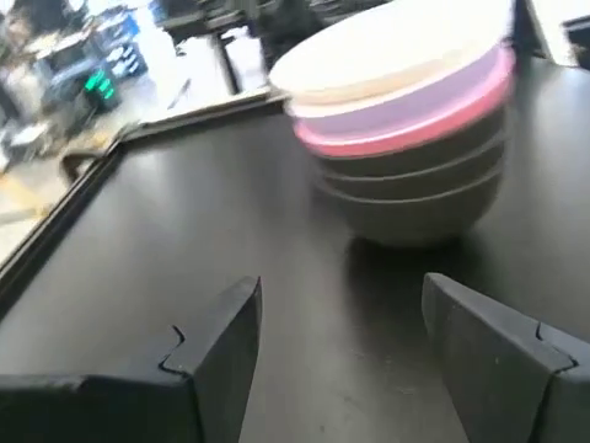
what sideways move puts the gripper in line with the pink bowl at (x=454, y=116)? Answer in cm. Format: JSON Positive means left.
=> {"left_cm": -7.3}
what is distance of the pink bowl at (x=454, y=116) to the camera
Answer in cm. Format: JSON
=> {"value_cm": 22.6}
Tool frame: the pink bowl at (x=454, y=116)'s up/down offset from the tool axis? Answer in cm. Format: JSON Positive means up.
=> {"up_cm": 3.7}
